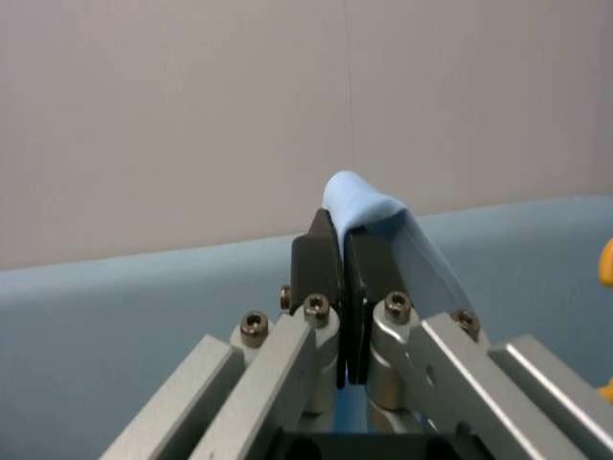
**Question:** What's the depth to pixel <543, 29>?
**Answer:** 70.8 centimetres

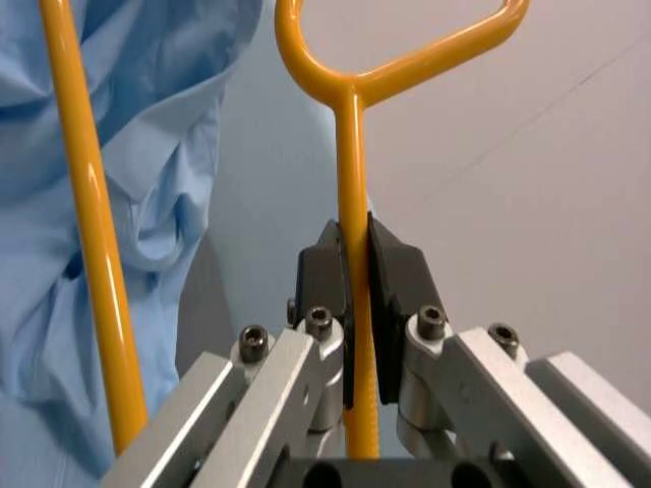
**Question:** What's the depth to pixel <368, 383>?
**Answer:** 11.9 centimetres

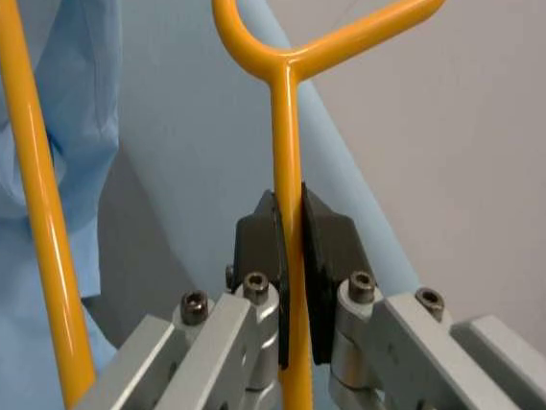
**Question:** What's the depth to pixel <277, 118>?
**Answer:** 13.2 centimetres

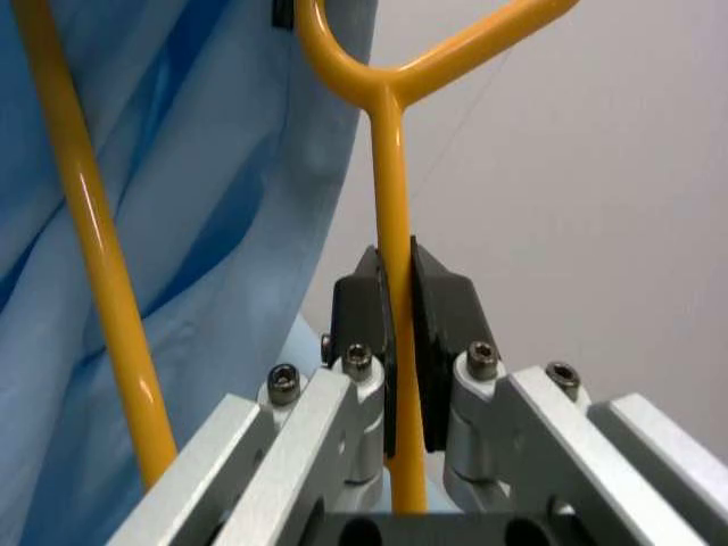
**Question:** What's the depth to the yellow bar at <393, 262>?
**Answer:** 12.3 centimetres

